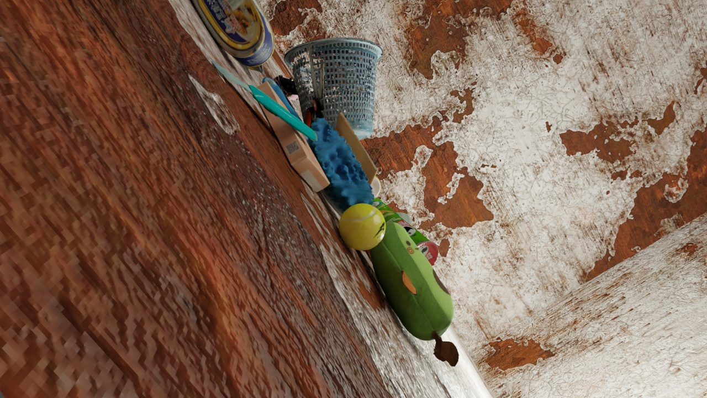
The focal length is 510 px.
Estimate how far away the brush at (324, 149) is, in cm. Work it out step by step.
Edge pixels: (267, 78), (340, 212)
Real size across the line of sight ≈ 24.6 cm
Size in pixels = sqrt((340 - 267)^2 + (212 - 78)^2) = 153 px
Distance from the camera = focal length * real size / size in pixels = 510 * 24.6 / 153 = 82.0 cm
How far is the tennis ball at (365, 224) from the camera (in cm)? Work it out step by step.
Edge pixels: (362, 203), (362, 250)
Real size across the line of sight ≈ 6.6 cm
Size in pixels = 250 - 203 = 47 px
Distance from the camera = focal length * real size / size in pixels = 510 * 6.6 / 47 = 71.6 cm
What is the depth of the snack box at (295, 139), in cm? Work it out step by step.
Edge pixels: (259, 84), (320, 190)
Real size across the line of sight ≈ 17.4 cm
Size in pixels = sqrt((320 - 259)^2 + (190 - 84)^2) = 122 px
Distance from the camera = focal length * real size / size in pixels = 510 * 17.4 / 122 = 72.7 cm
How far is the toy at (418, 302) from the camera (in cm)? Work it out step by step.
Edge pixels: (381, 241), (457, 360)
Real size across the line of sight ≈ 22.0 cm
Size in pixels = sqrt((457 - 381)^2 + (360 - 241)^2) = 141 px
Distance from the camera = focal length * real size / size in pixels = 510 * 22.0 / 141 = 79.6 cm
